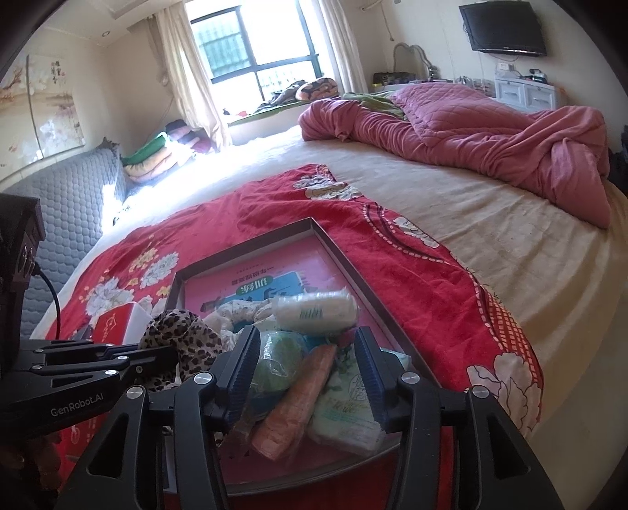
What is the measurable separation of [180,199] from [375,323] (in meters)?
0.93

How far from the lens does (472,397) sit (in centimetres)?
6.0

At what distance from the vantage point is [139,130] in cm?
195.6

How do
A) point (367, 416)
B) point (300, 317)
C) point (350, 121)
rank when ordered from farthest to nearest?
point (350, 121)
point (300, 317)
point (367, 416)

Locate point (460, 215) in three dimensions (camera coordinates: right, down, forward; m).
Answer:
(0.235, -0.083, 0.317)

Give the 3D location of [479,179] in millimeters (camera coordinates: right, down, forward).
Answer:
(364, -192, 399)

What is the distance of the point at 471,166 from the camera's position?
16.66 inches

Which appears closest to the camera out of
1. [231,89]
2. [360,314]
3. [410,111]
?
[360,314]

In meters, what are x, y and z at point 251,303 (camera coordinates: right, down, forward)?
(-0.064, 0.038, 0.259)

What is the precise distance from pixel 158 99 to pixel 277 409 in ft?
10.36

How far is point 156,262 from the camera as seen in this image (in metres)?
0.47

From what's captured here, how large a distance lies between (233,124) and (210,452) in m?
3.08

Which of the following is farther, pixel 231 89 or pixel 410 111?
pixel 231 89

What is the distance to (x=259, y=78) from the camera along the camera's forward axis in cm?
265.0

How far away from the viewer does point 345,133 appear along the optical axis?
2.752 ft

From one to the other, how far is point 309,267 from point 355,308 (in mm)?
150

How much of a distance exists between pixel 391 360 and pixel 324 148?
3.049ft

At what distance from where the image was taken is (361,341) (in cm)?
10.3

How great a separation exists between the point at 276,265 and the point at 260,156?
895 millimetres

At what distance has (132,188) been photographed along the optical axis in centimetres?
138.9

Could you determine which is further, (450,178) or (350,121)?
(350,121)

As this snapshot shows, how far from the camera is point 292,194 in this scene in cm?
50.5

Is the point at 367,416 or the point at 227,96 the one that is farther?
the point at 227,96
